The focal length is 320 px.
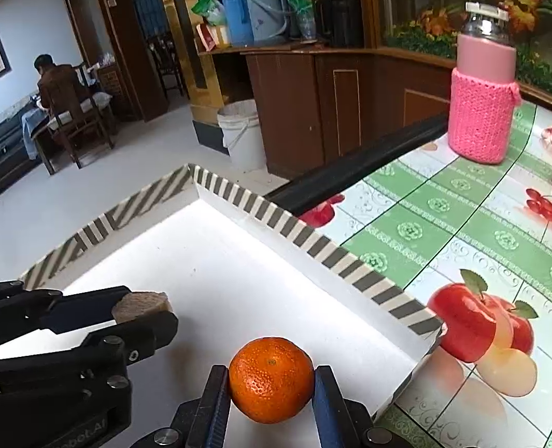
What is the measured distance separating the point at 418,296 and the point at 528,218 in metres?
0.167

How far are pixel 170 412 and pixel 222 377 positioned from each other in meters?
0.066

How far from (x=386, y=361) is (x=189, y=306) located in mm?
122

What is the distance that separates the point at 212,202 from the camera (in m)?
0.259

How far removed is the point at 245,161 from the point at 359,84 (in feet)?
2.800

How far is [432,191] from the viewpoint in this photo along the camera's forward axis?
27.7 cm

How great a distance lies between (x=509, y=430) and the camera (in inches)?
4.32

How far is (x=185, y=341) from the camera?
0.170 metres

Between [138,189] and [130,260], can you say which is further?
[138,189]

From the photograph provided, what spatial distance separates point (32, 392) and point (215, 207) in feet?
0.671

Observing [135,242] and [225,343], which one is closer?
[225,343]

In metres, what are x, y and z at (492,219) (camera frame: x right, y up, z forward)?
(0.191, 0.015, 0.239)

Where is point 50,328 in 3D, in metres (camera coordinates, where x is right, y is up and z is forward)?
(-0.109, -0.044, 0.120)

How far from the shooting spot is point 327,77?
1.234 m

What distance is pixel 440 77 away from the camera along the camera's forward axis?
0.983 meters

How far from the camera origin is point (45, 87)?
7.134 feet

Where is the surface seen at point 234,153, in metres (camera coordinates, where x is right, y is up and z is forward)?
(-0.239, 0.424, 1.863)

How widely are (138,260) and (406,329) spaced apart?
190 mm

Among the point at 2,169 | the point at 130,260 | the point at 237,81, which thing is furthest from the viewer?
the point at 2,169

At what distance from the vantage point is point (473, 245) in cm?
21.8

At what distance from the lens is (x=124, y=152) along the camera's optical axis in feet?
8.682

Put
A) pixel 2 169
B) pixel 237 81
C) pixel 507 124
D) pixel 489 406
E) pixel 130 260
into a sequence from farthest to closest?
pixel 2 169 > pixel 237 81 > pixel 507 124 > pixel 130 260 > pixel 489 406

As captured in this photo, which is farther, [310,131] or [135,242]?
[310,131]
